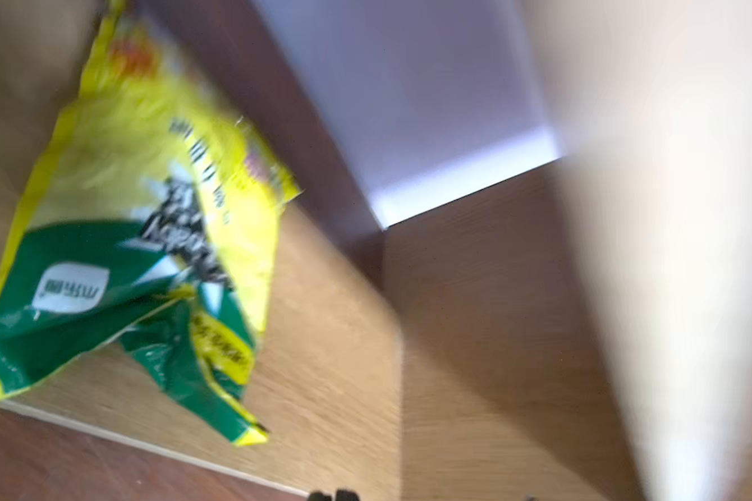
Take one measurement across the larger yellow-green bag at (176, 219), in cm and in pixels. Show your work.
Real size ≈ 9.8 cm
Opposite edges: (23, 195), (277, 235)
Size in pixels = √((277 - 23)² + (235 - 195)²) = 257 px
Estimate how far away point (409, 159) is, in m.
0.39
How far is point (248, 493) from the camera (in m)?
0.19
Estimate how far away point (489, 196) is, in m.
0.34
